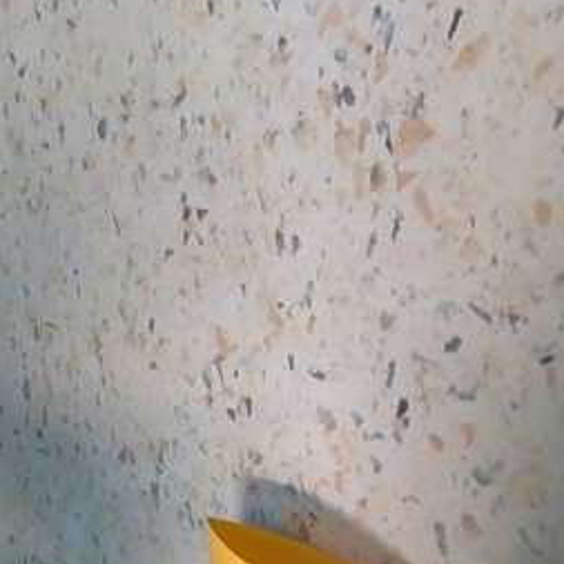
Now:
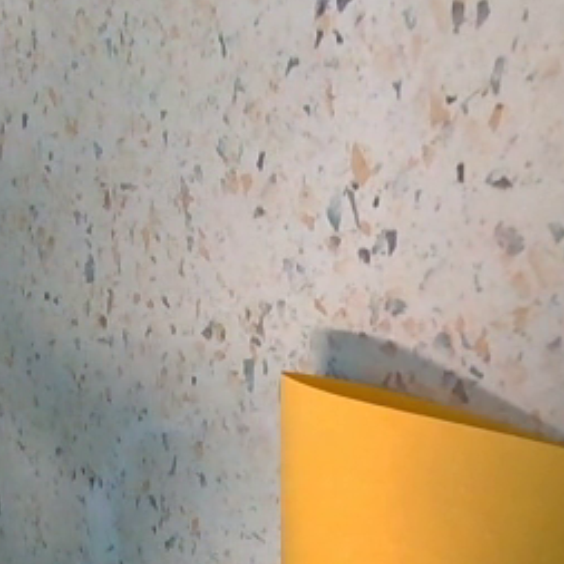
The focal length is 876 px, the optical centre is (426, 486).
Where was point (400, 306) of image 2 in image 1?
[258, 457]
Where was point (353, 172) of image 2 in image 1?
[218, 347]
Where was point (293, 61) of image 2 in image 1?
[169, 250]
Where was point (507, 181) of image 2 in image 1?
[321, 374]
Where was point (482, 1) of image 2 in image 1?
[295, 235]
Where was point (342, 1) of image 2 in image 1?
[200, 212]
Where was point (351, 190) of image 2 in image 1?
[217, 361]
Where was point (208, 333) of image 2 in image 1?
[122, 457]
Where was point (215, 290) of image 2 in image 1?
[125, 423]
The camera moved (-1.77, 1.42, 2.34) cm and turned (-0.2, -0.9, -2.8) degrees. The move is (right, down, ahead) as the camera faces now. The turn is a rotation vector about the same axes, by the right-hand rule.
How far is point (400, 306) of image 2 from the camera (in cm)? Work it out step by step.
Match in image 1: (258, 457)
Lens distortion: small
Corrected for the turn = (258, 457) rotated by (0.2, 0.9, 2.8) degrees = (274, 446)
Parallax in y = 446 - 306 = 140 px
Pixels from centre = 446 - 486 = -40 px
Depth = (focal length · move down - pixels from centre · move ahead) / parallax = (876 · 1.42 - (-40) · 2.34) / 140 = (1243.92 - (-93.6)) / 140 = 1337.52 / 140 = 9.6 cm
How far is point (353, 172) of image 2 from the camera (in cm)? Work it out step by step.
Match in image 1: (218, 347)
Lens distortion: small
Corrected for the turn = (218, 347) rotated by (0.2, 0.9, 2.8) degrees = (239, 335)
Parallax in y = 335 - 172 = 163 px
Pixels from centre = 335 - 486 = -151 px
Depth = (focal length · move down - pixels from centre · move ahead) / parallax = (876 · 1.42 - (-151) · 2.34) / 163 = (1243.92 - (-353.34)) / 163 = 1597.26 / 163 = 9.8 cm
